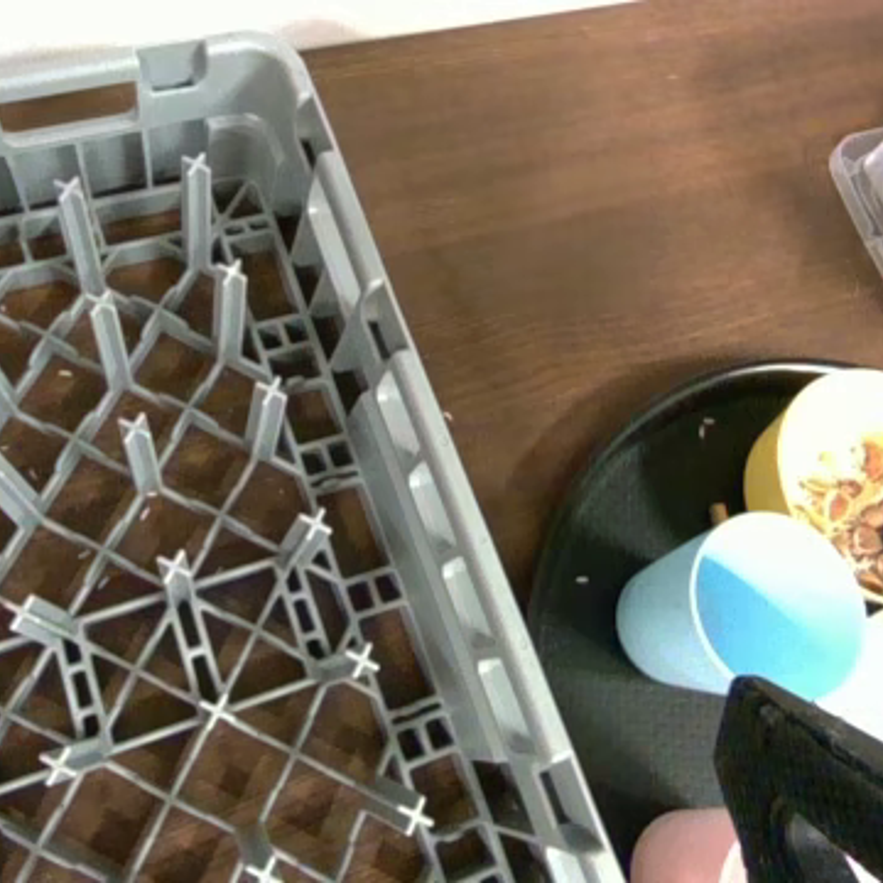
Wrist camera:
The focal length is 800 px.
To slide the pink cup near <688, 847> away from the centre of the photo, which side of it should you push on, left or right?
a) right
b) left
b) left
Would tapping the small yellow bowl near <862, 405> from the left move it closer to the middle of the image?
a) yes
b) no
b) no
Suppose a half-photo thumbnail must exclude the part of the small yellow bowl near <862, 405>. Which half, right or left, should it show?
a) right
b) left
b) left
